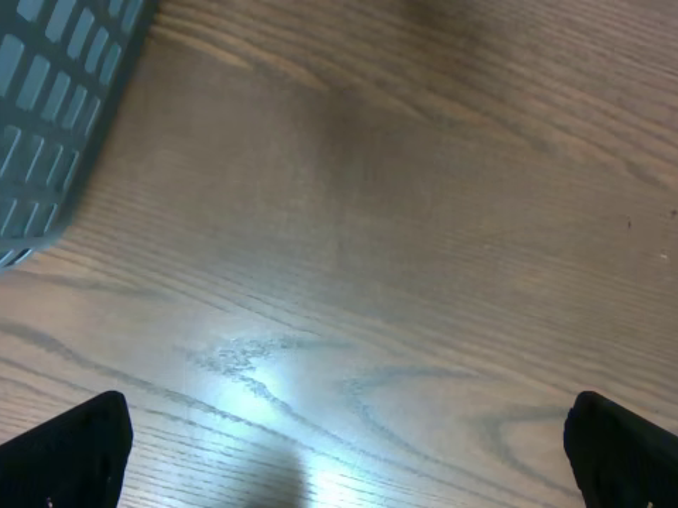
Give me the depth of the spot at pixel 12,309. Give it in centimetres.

34.2 cm.

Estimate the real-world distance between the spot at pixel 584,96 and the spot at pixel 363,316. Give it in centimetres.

24.6 cm.

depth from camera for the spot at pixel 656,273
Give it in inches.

14.3 in.

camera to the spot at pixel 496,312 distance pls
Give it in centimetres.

35.8 cm.

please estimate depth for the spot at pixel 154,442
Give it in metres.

0.348 m.

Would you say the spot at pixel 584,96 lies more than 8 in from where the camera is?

Yep.

